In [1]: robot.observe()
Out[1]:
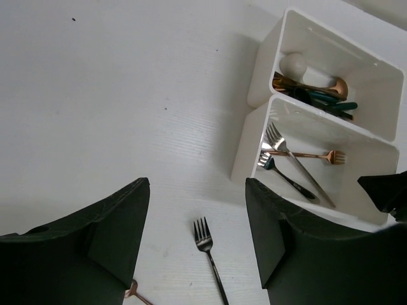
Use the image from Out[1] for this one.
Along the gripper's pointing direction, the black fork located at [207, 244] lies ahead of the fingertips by 5.7 cm.
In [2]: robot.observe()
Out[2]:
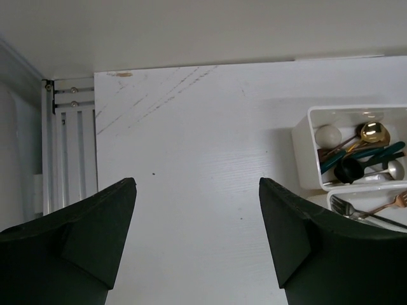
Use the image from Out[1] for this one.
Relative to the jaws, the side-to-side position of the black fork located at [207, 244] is 0.9 cm right.
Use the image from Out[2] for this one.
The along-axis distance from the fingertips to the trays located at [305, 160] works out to 19.0 cm.
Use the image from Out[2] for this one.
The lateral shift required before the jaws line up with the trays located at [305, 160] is 18.4 cm right.
